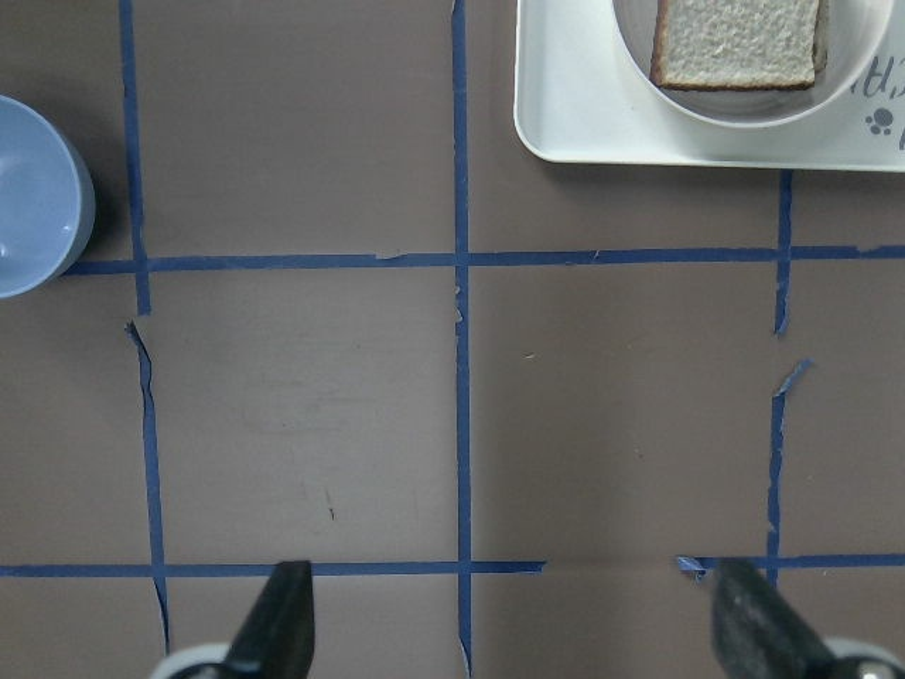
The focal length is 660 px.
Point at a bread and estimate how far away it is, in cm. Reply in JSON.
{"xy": [711, 43], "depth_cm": 44.3}
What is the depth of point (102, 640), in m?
0.523
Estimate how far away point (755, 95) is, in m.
0.473
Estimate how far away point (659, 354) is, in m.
0.495
